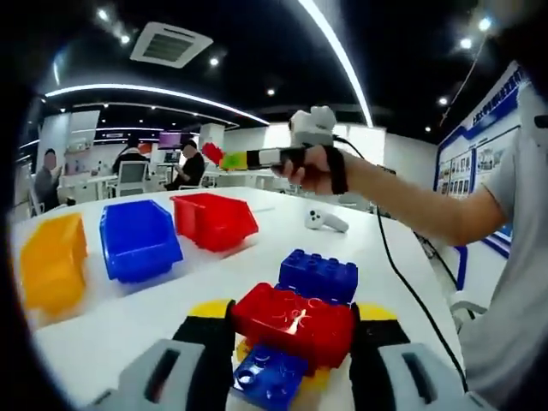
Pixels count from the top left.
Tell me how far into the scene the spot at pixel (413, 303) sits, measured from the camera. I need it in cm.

approximately 20.3 cm

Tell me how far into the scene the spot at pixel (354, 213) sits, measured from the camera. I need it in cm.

approximately 84.3 cm

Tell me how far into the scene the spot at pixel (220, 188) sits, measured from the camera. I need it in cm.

approximately 108.1 cm

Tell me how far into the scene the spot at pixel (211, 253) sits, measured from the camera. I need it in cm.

approximately 29.2 cm

